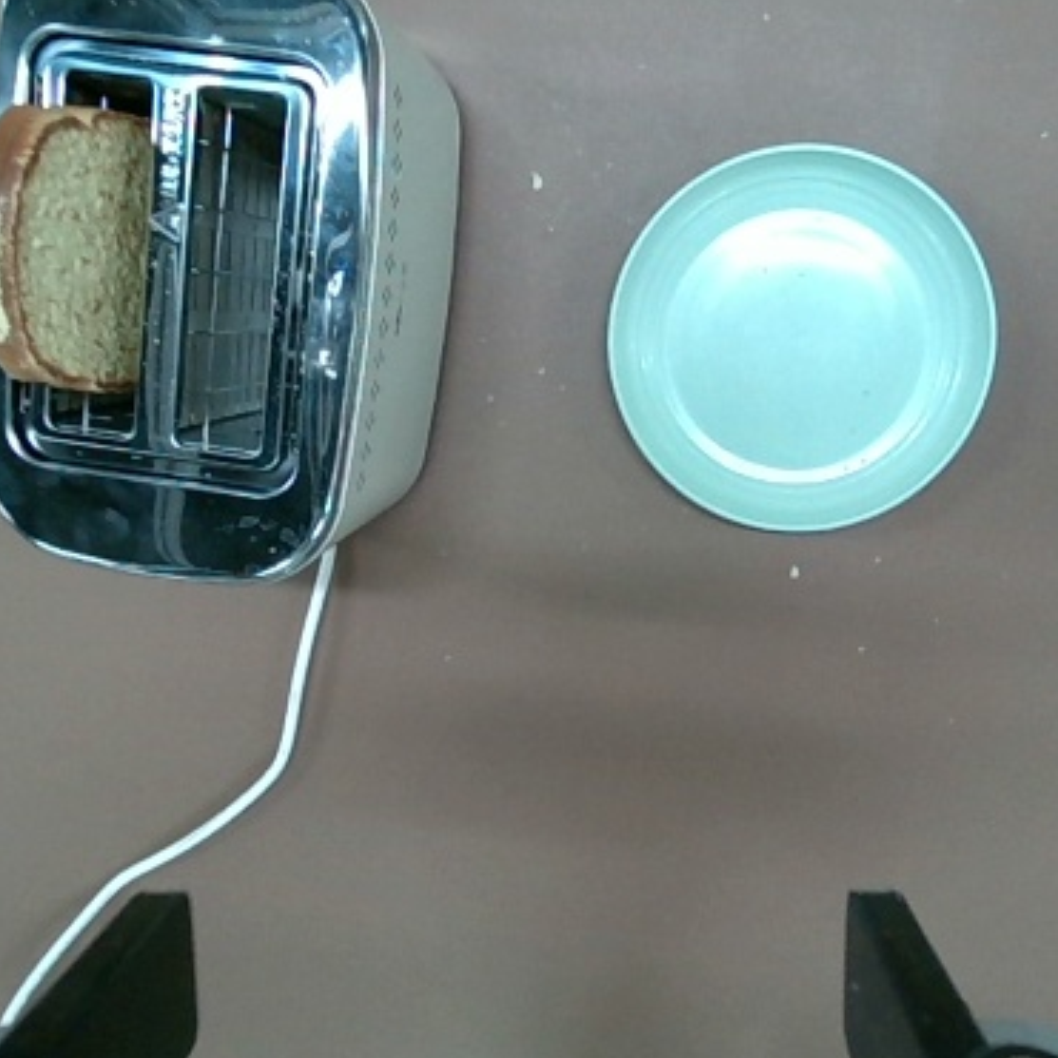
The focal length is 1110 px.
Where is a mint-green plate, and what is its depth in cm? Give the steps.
Location: (802, 337)
Edges: (608, 339), (996, 339)
Span in pixels = 996 − 608 = 388 px
Physical span ≈ 19.8 cm
Distance from the camera = focal length × physical span / span in pixels = 1110 × 19.8 / 388 = 56.6 cm
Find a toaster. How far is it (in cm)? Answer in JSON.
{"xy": [372, 229], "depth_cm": 42.2}
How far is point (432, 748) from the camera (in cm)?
64.3
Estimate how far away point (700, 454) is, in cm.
59.3
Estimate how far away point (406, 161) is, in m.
0.46
